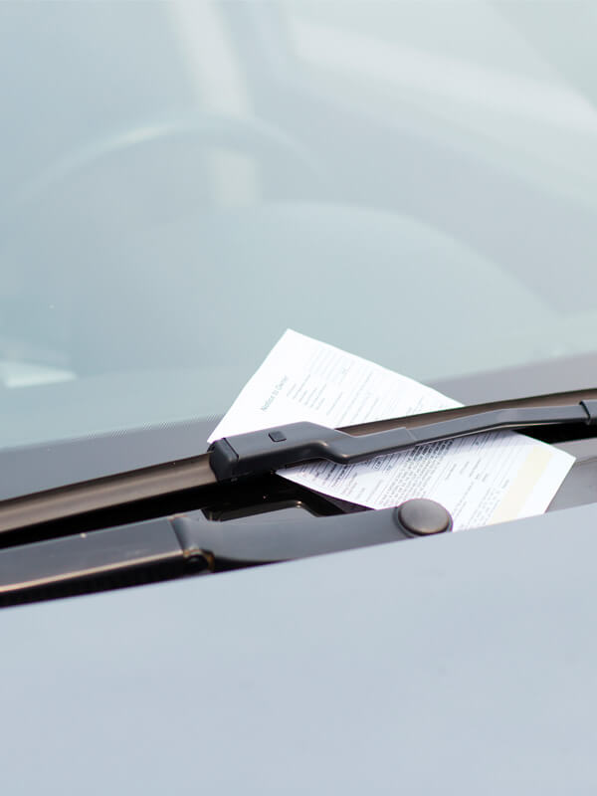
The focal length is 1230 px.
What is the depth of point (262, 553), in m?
0.615
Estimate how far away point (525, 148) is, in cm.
84.2
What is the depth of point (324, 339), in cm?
74.5
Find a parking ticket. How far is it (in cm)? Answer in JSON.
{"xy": [399, 476], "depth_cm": 68.3}
